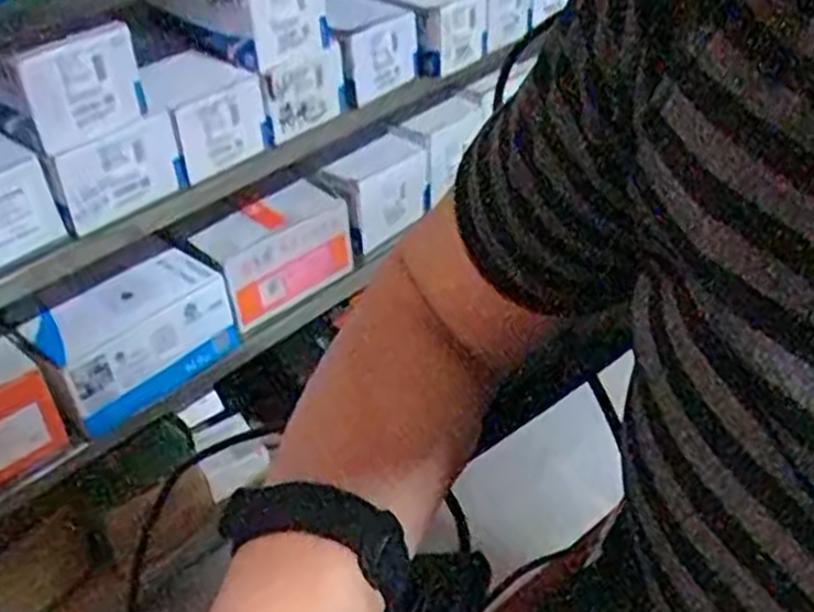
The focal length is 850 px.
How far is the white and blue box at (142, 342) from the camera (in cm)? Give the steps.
Edges: (62, 378), (224, 280)
Real size ≈ 20.0 cm
Apparent size = √((224 − 62)² + (378 − 280)²) = 189 px
Distance from the camera = focal length × real size / apparent size = 850 × 20.0 / 189 = 89.9 cm
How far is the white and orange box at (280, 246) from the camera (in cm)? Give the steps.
Edges: (226, 280), (348, 212)
Real size ≈ 16.4 cm
Apparent size = √((348 − 226)² + (280 − 212)²) = 140 px
Distance from the camera = focal length × real size / apparent size = 850 × 16.4 / 140 = 99.6 cm
